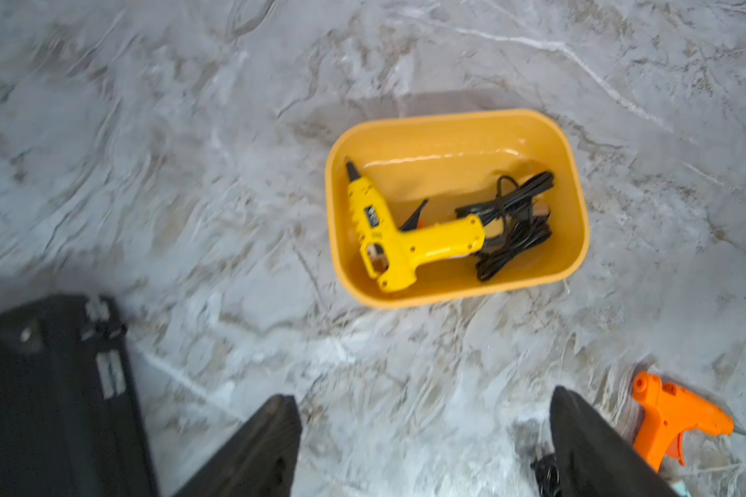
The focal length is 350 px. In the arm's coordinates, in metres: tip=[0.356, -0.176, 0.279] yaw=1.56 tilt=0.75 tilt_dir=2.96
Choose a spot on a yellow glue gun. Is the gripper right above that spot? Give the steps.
Yellow glue gun: at (405, 248)
Going straight down, the gripper lands at: (385, 340)
Error right in the image ~ 0.014 m
Error up in the image ~ 0.078 m
Image right, in the arm's axes = (cos(yaw), sin(yaw)) = (cos(1.56), sin(1.56)) = (0.011, 1.000)
Image up, in the arm's axes = (-sin(yaw), cos(yaw)) = (-1.000, 0.011)
Move = error right * image right + error up * image up = 0.014 * (0.011, 1.000) + 0.078 * (-1.000, 0.011) = (-0.078, 0.015) m
Goal = tip + move = (0.356, -0.176) + (-0.078, 0.015) = (0.278, -0.161) m
Length of the move = sqrt((-0.078)**2 + 0.015**2) = 0.079 m
Lined up (within 0.02 m)? 0.079 >= 0.02, so no
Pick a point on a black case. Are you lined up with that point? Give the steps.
Black case: at (38, 431)
Going straight down, the gripper lands at: (385, 340)
Error right in the image ~ -0.248 m
Error up in the image ~ -0.051 m
Image right, in the arm's axes = (cos(yaw), sin(yaw)) = (cos(1.56), sin(1.56)) = (0.011, 1.000)
Image up, in the arm's axes = (-sin(yaw), cos(yaw)) = (-1.000, 0.011)
Move = error right * image right + error up * image up = -0.248 * (0.011, 1.000) + (-0.051) * (-1.000, 0.011) = (0.048, -0.249) m
Goal = tip + move = (0.356, -0.176) + (0.048, -0.249) = (0.404, -0.425) m
Length of the move = sqrt(0.048**2 + (-0.249)**2) = 0.254 m
Lined up (within 0.02 m)? 0.254 >= 0.02, so no
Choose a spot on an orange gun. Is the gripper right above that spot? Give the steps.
Orange gun: at (678, 412)
Going straight down, the gripper lands at: (385, 340)
Error right in the image ~ 0.296 m
Error up in the image ~ -0.069 m
Image right, in the arm's axes = (cos(yaw), sin(yaw)) = (cos(1.56), sin(1.56)) = (0.011, 1.000)
Image up, in the arm's axes = (-sin(yaw), cos(yaw)) = (-1.000, 0.011)
Move = error right * image right + error up * image up = 0.296 * (0.011, 1.000) + (-0.069) * (-1.000, 0.011) = (0.072, 0.295) m
Goal = tip + move = (0.356, -0.176) + (0.072, 0.295) = (0.428, 0.119) m
Length of the move = sqrt(0.072**2 + 0.295**2) = 0.304 m
Lined up (within 0.02 m)? 0.304 >= 0.02, so no
